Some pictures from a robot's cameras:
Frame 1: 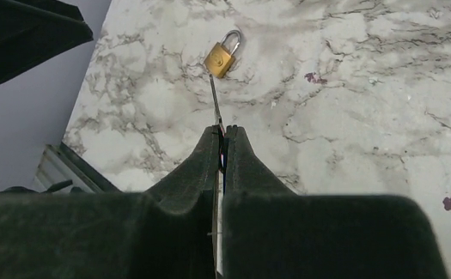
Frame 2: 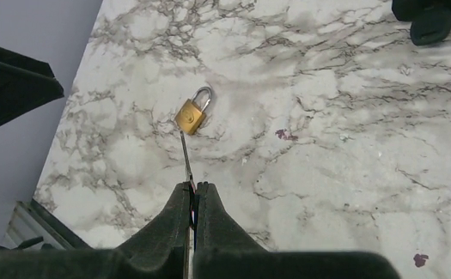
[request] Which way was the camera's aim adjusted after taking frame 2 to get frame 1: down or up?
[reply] Down.
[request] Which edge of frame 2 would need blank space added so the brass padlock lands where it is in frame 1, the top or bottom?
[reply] Bottom.
